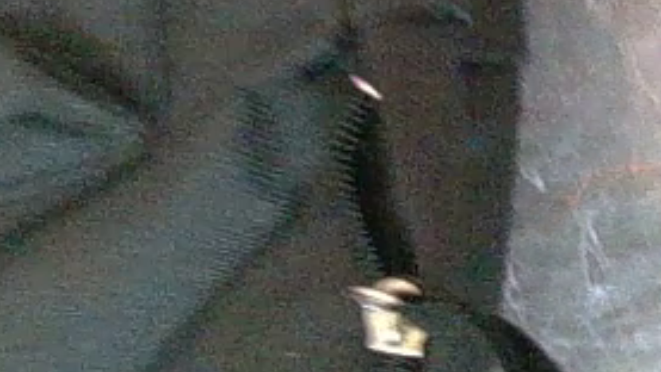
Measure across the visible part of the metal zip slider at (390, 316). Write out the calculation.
Actual size ≈ 1.2 cm
Edges: (382, 281), (399, 355)
Size in the image = √((399 - 382)² + (355 - 281)²) = 76 px
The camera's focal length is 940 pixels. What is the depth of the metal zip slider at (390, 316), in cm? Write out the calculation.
Depth = focal length · actual size / size in the image = 940 · 1.2 / 76 = 14.8 cm
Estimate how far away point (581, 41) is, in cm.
24.5
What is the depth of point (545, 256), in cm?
24.2
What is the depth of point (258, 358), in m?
0.164
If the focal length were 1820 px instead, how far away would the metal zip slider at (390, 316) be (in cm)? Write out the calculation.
Depth = focal length · actual size / size in the image = 1820 · 1.2 / 76 = 28.7 cm
